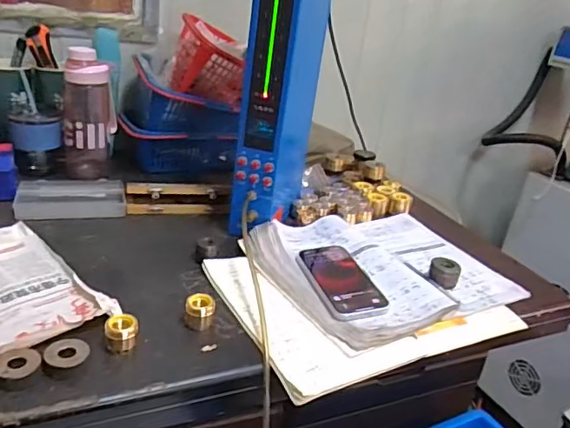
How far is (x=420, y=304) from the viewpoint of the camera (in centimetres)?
64.7

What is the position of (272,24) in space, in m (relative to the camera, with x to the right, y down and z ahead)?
(-0.016, -0.238, 0.663)

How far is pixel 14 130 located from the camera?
0.845m

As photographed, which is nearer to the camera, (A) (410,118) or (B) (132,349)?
(B) (132,349)

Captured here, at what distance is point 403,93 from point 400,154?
0.149m

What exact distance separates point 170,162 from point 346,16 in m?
0.519

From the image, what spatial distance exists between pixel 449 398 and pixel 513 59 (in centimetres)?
94.1

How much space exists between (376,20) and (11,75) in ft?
2.449

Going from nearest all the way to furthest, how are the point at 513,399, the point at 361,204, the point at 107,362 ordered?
the point at 107,362, the point at 361,204, the point at 513,399

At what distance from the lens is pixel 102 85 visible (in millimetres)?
854

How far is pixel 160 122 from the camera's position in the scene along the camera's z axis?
92.7 centimetres

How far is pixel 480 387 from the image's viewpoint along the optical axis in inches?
61.52

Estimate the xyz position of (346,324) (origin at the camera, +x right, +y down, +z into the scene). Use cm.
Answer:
(7.0, 12.6, 60.3)

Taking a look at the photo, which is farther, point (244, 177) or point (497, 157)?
point (497, 157)

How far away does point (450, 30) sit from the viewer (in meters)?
1.260

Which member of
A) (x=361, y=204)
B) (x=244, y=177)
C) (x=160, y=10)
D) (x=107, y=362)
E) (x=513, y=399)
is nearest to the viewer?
(x=107, y=362)

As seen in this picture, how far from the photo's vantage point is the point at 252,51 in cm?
68.0

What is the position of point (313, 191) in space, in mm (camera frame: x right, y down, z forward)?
(50, -39, 926)

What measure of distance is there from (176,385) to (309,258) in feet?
0.906

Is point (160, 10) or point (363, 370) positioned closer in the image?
point (363, 370)

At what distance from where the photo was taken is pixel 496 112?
1.397m

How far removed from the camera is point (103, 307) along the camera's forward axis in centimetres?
57.7

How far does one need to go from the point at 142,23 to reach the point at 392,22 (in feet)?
1.802
